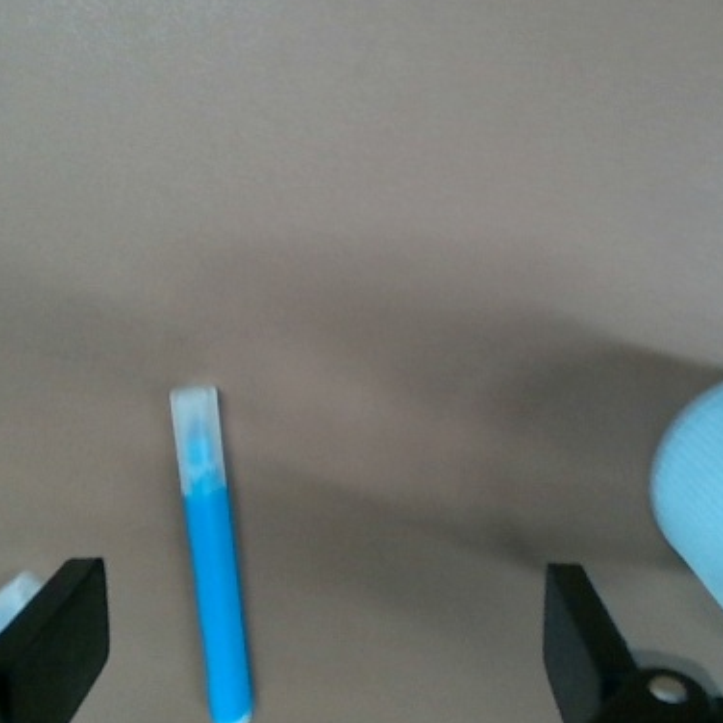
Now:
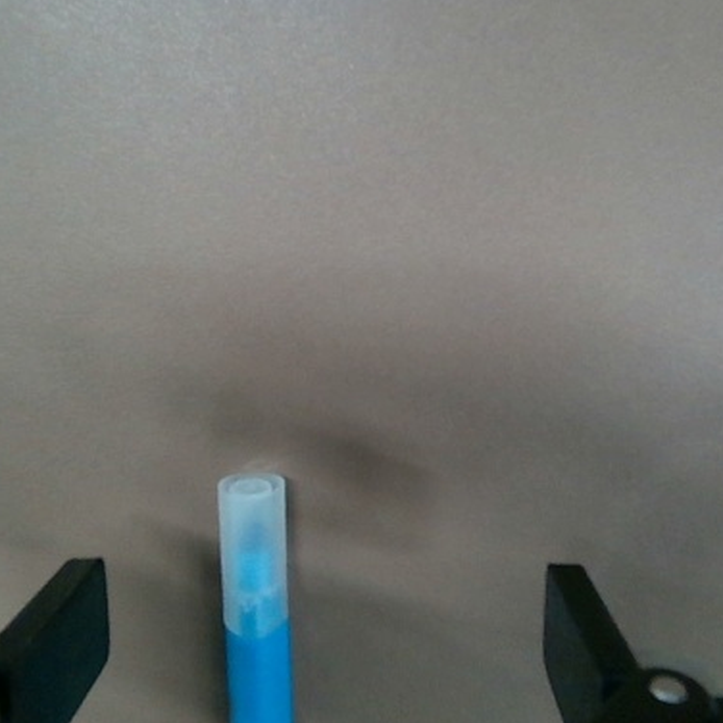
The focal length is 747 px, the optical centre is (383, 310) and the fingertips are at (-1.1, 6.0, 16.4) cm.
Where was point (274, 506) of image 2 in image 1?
[210, 408]
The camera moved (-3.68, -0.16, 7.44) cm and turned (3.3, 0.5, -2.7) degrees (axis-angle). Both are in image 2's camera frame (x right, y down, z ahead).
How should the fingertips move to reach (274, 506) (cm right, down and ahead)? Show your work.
Match in image 1: (210, 408)
Lens distortion: small
With the camera's turn undone = (210, 408) rotated by (-3.3, -0.5, 2.7) degrees = (196, 444)
Disparity in x = 196 − 274 = -78 px
Pixels from centre = 196 − 383 = -187 px
Depth = (focal length × move right − pixels from centre × move ahead) / disparity = (747 × (-3.68) − (-187) × 7.44) / (-78) = (-2748.96 − (-1391.28)) / (-78) = -1357.68 / (-78) = 17.4 cm
Right of the camera = (x − centre x) × depth / focal length = (274 − 383) × 17.4 / 747 = -2.5 cm
Down from the camera = (y − centre y) × depth / focal length = (506 − 310) × 17.4 / 747 = 4.6 cm
From the fingertips = (right, down, depth) − fingertips = (-2.5, 4.6, 17.4) − (-1.1, 6.0, 16.4) = (-1.4, -1.4, 1.0) cm
Between the fingers? maybe
